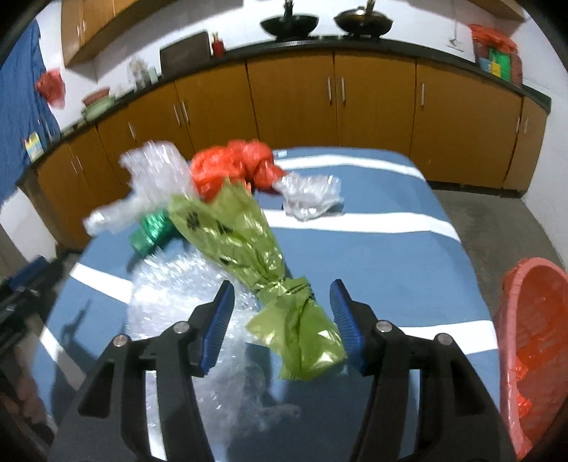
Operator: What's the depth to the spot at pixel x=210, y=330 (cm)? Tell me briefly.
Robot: From where the picture was taken, the spot at pixel x=210, y=330 is about 7.3cm away.
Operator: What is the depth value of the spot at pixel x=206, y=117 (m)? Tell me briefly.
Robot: The spot at pixel x=206, y=117 lies at roughly 0.927m from the camera.
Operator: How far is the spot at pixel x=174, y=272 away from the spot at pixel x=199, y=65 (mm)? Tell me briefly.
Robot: The estimated distance from the spot at pixel x=199, y=65 to the spot at pixel x=174, y=272 is 998mm.
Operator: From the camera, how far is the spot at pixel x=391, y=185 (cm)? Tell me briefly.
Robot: The estimated depth of the spot at pixel x=391, y=185 from the camera is 26.7cm.
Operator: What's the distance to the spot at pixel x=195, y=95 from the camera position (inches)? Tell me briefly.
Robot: The estimated depth of the spot at pixel x=195, y=95 from the camera is 33.2in.
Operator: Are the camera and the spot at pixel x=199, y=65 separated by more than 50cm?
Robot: Yes
